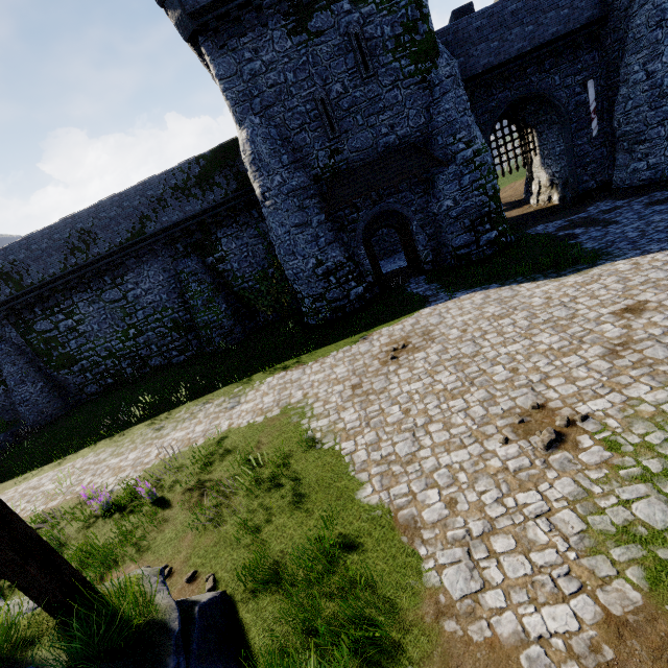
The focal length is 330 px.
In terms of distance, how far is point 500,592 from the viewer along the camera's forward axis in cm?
438

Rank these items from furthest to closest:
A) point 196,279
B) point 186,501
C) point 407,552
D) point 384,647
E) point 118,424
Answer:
1. point 196,279
2. point 118,424
3. point 186,501
4. point 407,552
5. point 384,647

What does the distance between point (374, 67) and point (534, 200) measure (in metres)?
16.0

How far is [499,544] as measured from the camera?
488cm

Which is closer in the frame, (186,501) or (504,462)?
(504,462)

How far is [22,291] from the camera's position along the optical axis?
19.9 m

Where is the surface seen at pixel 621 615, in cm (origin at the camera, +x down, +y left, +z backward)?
(317, -324, -376)

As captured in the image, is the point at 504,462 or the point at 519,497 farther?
the point at 504,462

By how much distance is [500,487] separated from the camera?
18.5ft

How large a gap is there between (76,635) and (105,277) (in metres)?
21.4

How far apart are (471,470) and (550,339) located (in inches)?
180

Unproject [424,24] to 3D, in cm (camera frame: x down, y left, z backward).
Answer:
(-1365, -398, -1473)

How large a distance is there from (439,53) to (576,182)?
11.8 meters

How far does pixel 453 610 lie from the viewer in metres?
4.41

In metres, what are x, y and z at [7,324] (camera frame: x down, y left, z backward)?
(-0.63, 20.57, -21.06)

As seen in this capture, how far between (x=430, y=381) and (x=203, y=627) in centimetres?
683

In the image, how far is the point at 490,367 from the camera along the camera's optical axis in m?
8.54

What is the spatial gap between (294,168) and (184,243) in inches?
333

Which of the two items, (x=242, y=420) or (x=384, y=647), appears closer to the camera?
(x=384, y=647)

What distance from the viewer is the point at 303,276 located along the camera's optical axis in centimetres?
1728

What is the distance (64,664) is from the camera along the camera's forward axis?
371 cm

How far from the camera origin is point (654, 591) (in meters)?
3.83

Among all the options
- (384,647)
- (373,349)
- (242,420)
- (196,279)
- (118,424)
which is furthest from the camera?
(196,279)
